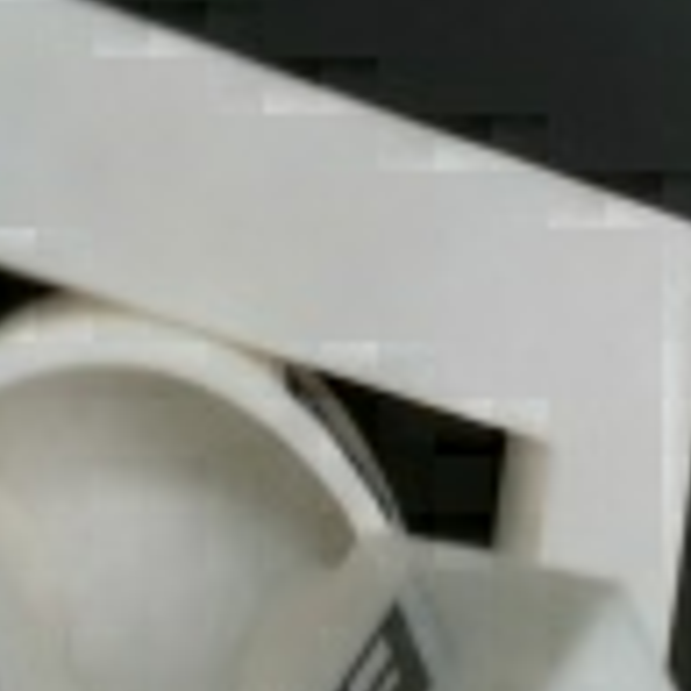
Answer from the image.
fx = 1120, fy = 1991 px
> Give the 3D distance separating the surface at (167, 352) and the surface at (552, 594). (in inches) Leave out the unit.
2.7
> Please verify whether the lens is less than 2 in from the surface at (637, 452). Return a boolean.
false
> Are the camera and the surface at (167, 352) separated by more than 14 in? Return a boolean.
false
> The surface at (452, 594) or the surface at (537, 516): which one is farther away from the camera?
surface at (537, 516)
